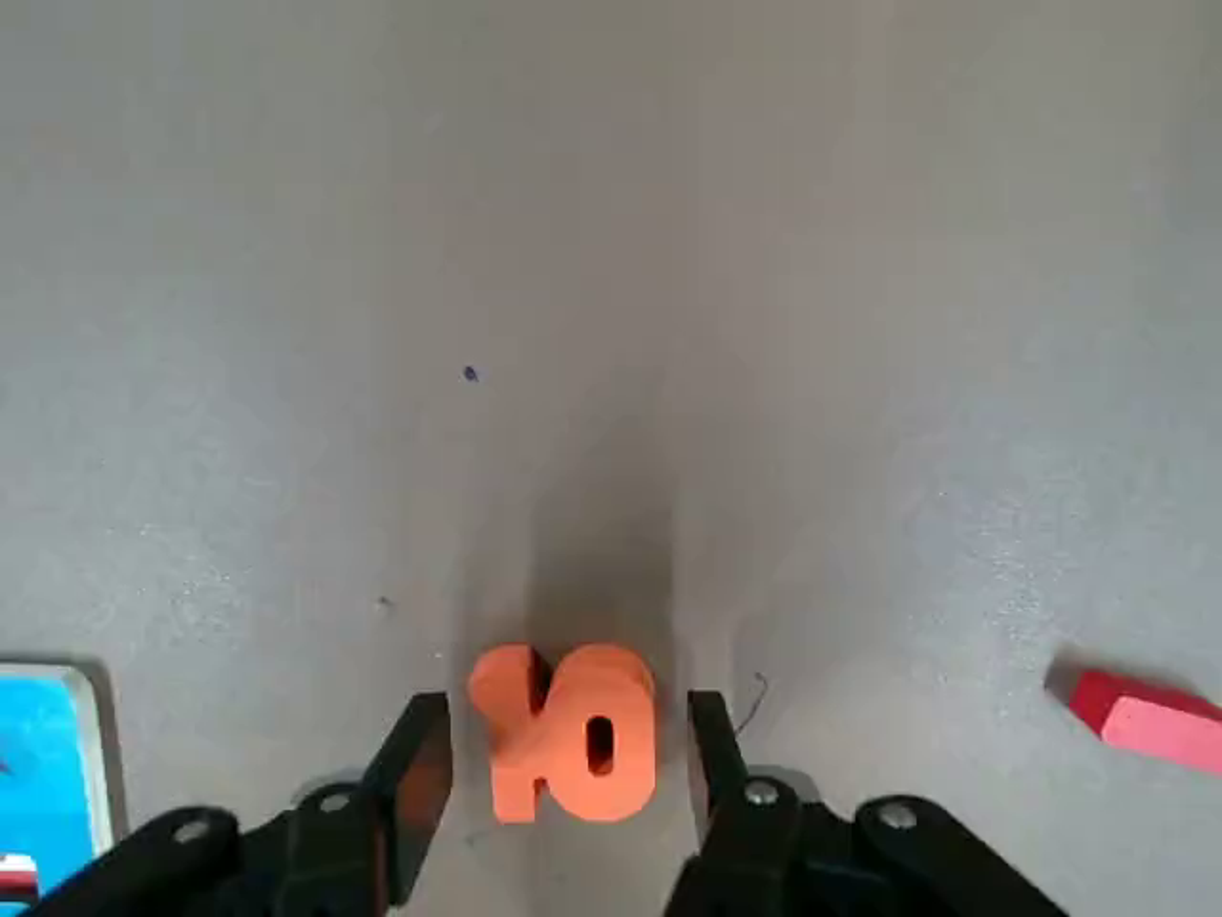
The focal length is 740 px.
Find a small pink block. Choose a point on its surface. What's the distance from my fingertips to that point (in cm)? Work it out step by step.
Where the fingertips would meet: at (572, 721), depth ≈ 15.6 cm
Small pink block: at (1138, 717), depth ≈ 15.4 cm
Forward = object depth − fingertip depth = 15.4 − 15.6 = -0.2 cm
Right of the fingertips ≈ 11.9 cm
Down from the fingertips ≈ -0.1 cm
Total distance = √(forward² + right² + down²) = √((-0.2)² + 11.9² + (-0.1)²) = 11.9 cm
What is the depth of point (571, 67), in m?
0.14
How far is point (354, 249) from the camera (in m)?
0.15
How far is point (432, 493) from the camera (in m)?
0.16
